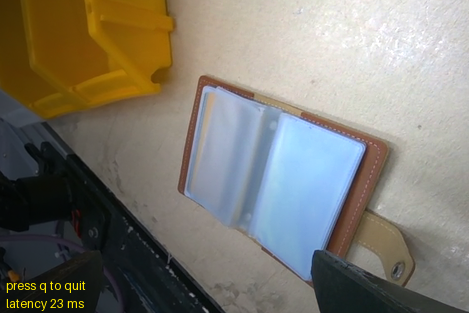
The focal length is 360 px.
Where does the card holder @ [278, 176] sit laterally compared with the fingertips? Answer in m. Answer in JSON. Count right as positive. {"right_m": 0.05}
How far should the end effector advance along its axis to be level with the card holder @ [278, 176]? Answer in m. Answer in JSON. {"answer_m": 0.09}
